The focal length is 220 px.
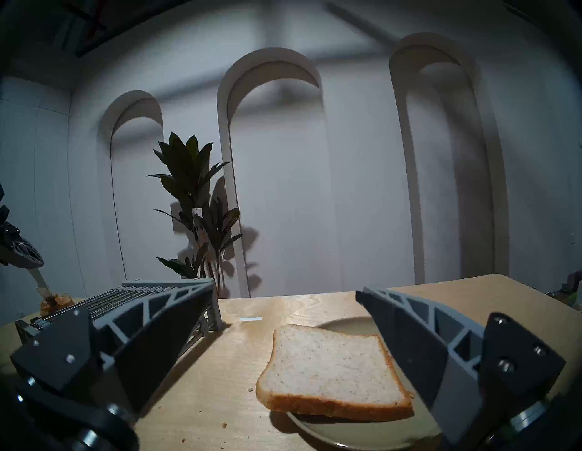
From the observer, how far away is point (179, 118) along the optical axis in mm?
1657

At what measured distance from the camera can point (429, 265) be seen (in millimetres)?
1663

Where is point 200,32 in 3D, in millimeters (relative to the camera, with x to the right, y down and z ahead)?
(-744, -1639, 1588)

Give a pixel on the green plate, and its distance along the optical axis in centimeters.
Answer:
[346,326], 29.6 centimeters

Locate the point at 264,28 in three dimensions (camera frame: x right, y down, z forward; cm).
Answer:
(-18.7, -155.1, 151.7)

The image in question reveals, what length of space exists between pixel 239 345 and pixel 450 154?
1987 millimetres

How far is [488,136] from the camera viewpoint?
1.457 m

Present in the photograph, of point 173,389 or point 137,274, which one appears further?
point 137,274

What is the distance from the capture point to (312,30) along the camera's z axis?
4.831 feet

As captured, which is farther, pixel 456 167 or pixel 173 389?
pixel 456 167

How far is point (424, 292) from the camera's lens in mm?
405

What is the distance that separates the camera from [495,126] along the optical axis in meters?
1.349

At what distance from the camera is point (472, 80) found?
57.83 inches

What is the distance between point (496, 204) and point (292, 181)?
5.357ft

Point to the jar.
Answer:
(54, 304)

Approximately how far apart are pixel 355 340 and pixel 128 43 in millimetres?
2926

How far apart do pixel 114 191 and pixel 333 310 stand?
2.482 m

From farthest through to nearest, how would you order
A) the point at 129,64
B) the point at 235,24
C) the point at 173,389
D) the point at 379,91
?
1. the point at 129,64
2. the point at 235,24
3. the point at 379,91
4. the point at 173,389

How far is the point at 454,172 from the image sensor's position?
1586 millimetres
